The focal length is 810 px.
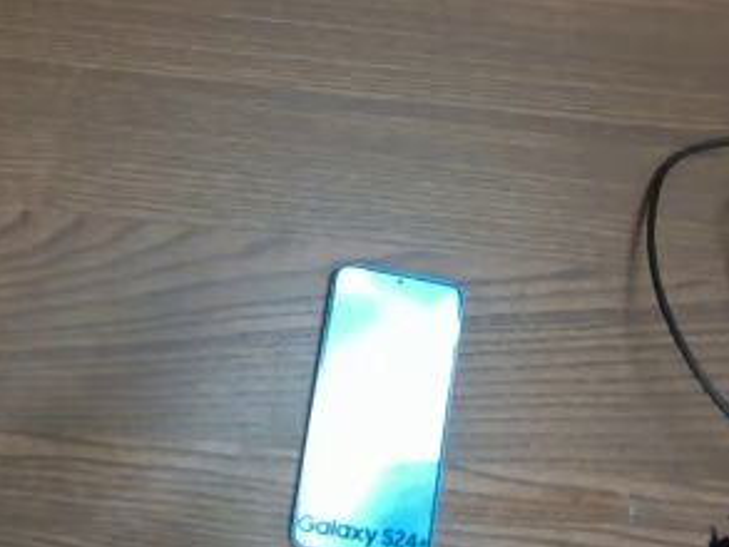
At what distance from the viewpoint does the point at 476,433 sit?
46.1 centimetres

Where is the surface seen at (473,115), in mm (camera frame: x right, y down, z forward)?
(65, -96, 506)

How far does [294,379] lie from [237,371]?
0.105 ft

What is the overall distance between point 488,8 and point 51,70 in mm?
272

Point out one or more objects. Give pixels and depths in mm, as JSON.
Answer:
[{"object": "phone", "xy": [376, 416], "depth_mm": 443}]

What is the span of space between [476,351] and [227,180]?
0.173 meters

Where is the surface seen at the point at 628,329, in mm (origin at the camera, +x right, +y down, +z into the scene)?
(154, 33, 496)

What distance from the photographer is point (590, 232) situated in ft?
1.657

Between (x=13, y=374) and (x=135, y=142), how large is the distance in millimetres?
147

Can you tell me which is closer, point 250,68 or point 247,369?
point 247,369

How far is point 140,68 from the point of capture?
467 mm

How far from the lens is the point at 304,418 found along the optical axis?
44.2 cm

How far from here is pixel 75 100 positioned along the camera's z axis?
45.4 cm

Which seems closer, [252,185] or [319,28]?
[252,185]

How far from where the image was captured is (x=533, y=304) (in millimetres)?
487

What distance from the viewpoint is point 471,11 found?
52.3cm

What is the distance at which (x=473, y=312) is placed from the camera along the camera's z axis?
1.566ft

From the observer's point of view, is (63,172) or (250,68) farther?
(250,68)
